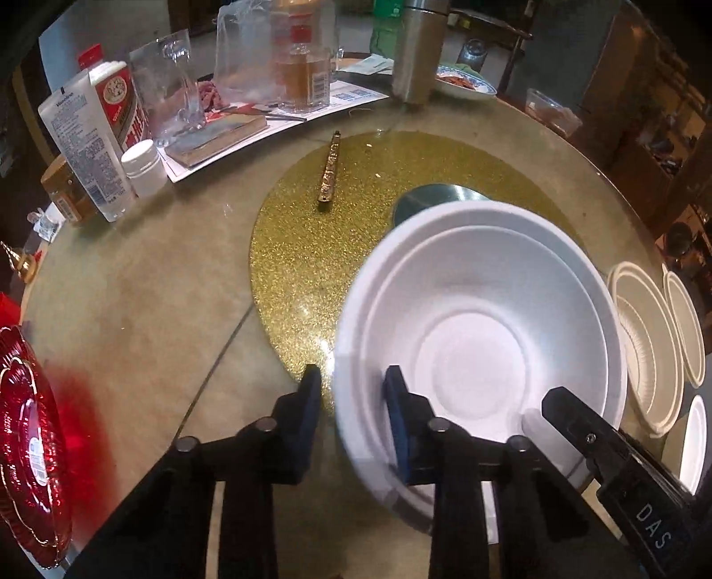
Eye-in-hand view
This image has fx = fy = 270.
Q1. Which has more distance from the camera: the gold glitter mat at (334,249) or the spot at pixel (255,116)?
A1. spot at pixel (255,116)

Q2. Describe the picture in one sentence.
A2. A black gripper is at a large white bowl on a cluttered table with a round gold glitter mat, a red dish, bottles and other containers.

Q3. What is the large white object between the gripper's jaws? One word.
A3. Bowl

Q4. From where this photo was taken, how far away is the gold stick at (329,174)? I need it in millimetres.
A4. 210

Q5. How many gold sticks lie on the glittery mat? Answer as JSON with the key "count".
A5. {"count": 1}

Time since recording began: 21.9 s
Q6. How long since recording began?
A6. Recording began 21.9 seconds ago.

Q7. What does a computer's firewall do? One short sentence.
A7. It filters network traffic to block unwanted connections.

